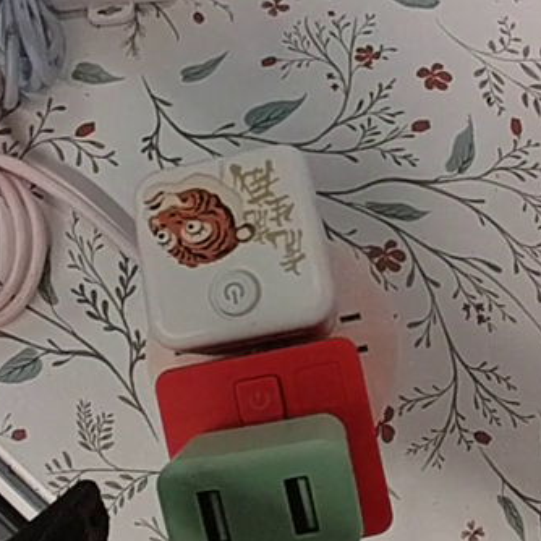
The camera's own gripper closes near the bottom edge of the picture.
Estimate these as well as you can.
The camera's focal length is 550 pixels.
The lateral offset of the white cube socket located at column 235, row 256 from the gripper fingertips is 2.5 cm left.
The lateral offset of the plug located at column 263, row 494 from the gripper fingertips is 1.2 cm left.
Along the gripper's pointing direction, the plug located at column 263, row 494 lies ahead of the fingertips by 0.6 cm.
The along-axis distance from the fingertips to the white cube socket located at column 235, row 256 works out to 7.8 cm.
